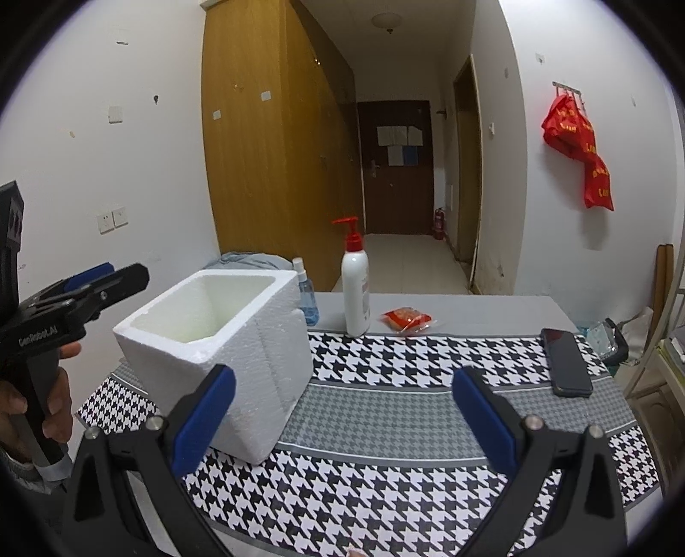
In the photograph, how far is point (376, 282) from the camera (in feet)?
7.949

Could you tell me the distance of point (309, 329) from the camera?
48.3cm

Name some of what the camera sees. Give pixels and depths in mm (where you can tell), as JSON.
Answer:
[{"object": "foam box", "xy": [239, 377]}, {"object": "black phone", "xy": [565, 364]}, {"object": "houndstooth tablecloth", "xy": [385, 364], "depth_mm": 384}, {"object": "red packet", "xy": [407, 319], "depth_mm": 449}, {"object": "white pump bottle", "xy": [355, 291], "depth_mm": 415}, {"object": "small spray bottle", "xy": [304, 300]}]

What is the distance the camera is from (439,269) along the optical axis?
2606mm

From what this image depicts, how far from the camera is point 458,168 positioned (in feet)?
7.945

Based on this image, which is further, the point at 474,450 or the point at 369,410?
the point at 369,410

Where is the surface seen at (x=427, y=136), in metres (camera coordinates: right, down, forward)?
(1.199, -2.185, 3.109)

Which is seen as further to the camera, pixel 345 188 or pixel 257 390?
pixel 345 188

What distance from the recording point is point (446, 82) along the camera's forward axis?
223.2 cm

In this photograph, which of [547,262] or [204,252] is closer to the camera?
[547,262]

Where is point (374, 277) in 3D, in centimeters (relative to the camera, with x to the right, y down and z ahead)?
(30.7, -14.0, 253.7)

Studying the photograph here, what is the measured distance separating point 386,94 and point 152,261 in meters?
3.611

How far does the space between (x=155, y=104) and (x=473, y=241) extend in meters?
3.014

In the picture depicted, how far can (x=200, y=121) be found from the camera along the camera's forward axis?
4.083 ft

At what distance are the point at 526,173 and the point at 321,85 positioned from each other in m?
1.735

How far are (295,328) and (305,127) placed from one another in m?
1.676

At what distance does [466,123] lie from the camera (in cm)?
203.7

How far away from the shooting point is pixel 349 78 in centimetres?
261.8
